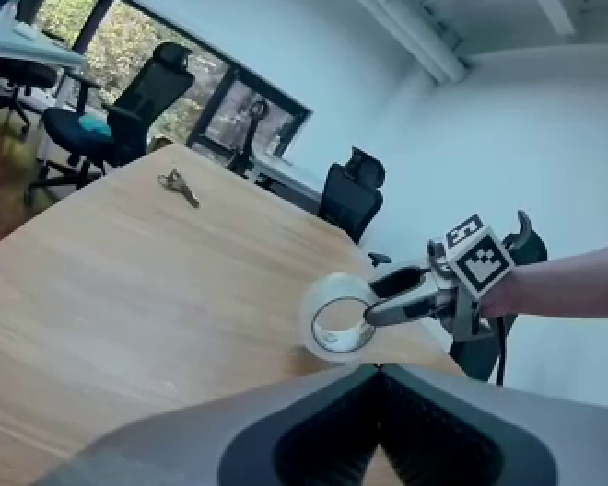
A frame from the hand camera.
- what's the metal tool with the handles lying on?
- the wooden table
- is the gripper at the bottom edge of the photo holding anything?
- no, its jaws look empty.
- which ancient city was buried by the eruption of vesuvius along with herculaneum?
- pompeii
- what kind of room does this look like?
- an office
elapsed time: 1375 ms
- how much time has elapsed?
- 1375 ms
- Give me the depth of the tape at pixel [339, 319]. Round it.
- Roughly 50 centimeters
